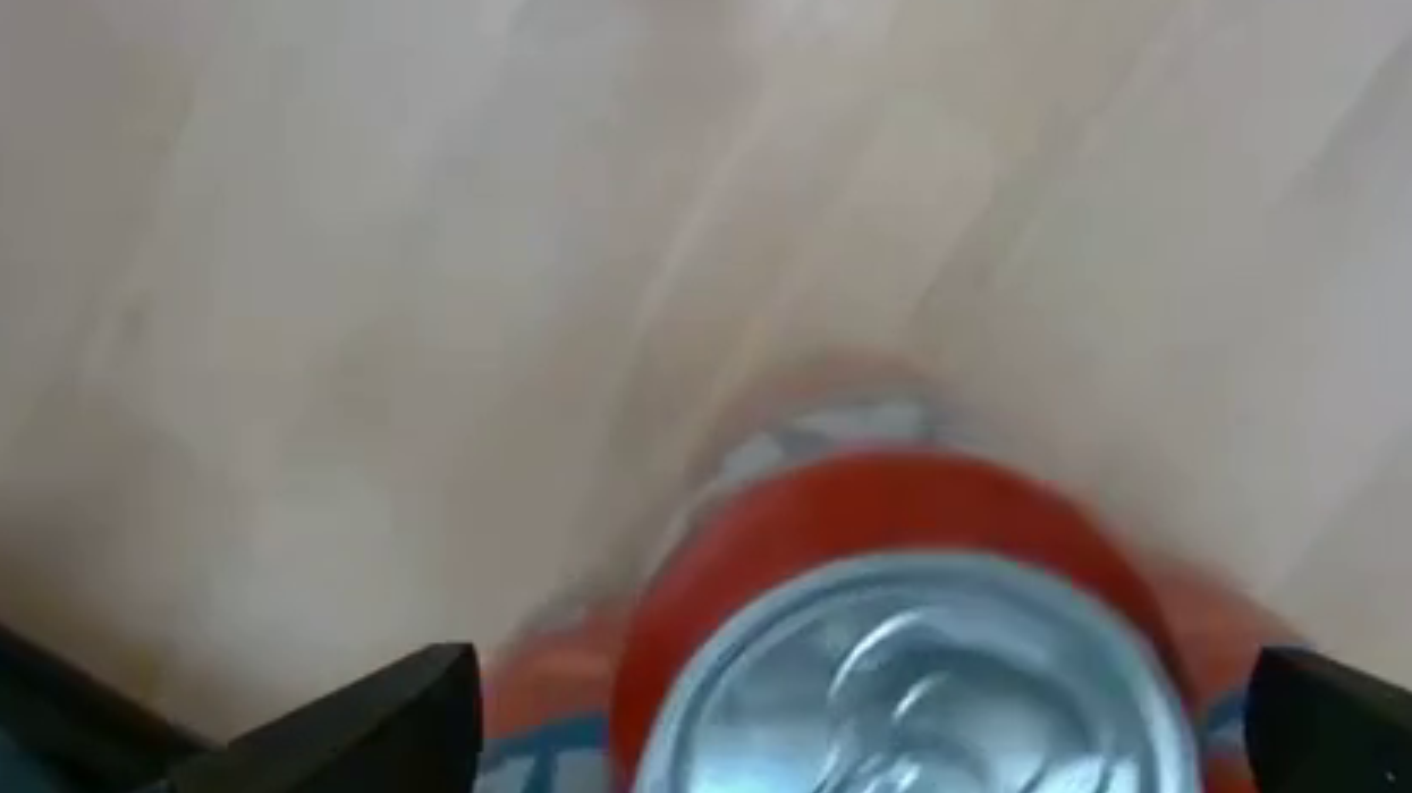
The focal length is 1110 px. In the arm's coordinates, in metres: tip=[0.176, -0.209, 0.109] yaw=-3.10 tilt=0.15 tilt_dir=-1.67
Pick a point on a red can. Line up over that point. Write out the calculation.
Red can: pixel (906, 774)
Spot straight below the gripper: (825, 685)
Gap right in the image ≈ 0.008 m
Gap up in the image ≈ -0.009 m
Image right, in the arm's axes = (cos(yaw), sin(yaw)) = (cos(-3.10), sin(-3.10)) = (-0.999, -0.042)
Image up, in the arm's axes = (-sin(yaw), cos(yaw)) = (0.042, -0.999)
Move = gap right × image right + gap up × image up = 0.008 × (-0.999, -0.042) + (-0.009) × (0.042, -0.999) = (-0.008, 0.009) m
New position = tip + move = (0.176, -0.209) + (-0.008, 0.009) = (0.168, -0.200) m
Length of the move = √((-0.008)² + 0.009²) = 0.012 m
Already lined up (within 0.02 m)? 0.012 < 0.02, so yes
